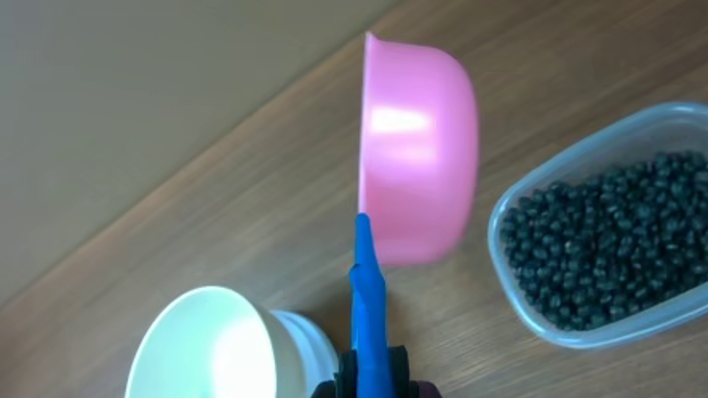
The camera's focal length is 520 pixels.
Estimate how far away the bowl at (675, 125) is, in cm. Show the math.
Real size ≈ 12.2 cm
Opposite edges: (595, 133), (688, 319)
Apparent size = sqrt((688 - 595)^2 + (319 - 133)^2) = 208 px
Depth = focal length * real size / apparent size = 520 * 12.2 / 208 = 30.5 cm
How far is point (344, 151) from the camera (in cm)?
52.9
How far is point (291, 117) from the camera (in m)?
0.586
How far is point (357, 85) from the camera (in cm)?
54.9
